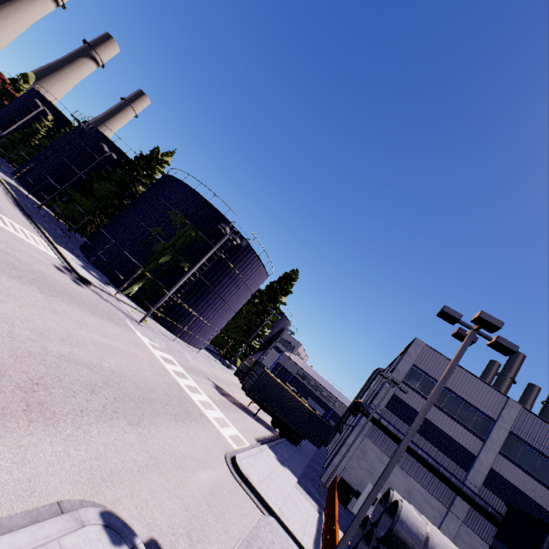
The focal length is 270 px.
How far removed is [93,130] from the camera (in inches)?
1507

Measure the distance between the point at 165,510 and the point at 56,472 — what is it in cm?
295

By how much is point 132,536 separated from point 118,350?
387 inches

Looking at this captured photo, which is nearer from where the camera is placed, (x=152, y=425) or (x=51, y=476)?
(x=51, y=476)

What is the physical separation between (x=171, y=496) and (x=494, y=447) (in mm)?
25395

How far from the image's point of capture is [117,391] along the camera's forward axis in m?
10.2

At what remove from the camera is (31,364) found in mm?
7848

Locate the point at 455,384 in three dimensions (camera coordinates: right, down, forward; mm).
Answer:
(15852, 9631, 23984)

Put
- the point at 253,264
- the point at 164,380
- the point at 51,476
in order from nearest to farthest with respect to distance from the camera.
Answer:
the point at 51,476, the point at 164,380, the point at 253,264

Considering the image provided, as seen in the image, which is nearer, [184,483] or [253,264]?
[184,483]

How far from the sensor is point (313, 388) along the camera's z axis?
69.5 meters

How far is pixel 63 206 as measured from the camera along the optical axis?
31453 mm

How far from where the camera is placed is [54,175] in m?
36.0

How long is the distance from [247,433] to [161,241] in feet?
61.4

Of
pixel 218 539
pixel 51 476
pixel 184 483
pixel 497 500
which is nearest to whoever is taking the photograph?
pixel 51 476

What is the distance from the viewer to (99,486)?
6137 mm

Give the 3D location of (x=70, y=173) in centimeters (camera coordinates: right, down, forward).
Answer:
(-2702, -1337, 3641)

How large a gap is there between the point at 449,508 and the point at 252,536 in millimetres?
19908

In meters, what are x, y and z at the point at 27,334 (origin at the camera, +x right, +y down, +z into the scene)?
(-8.08, 1.95, 8.99)

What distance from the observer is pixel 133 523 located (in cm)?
601

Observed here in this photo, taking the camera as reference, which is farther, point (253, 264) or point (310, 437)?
point (253, 264)

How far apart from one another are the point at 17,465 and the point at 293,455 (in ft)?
69.8

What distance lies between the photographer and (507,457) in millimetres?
21156
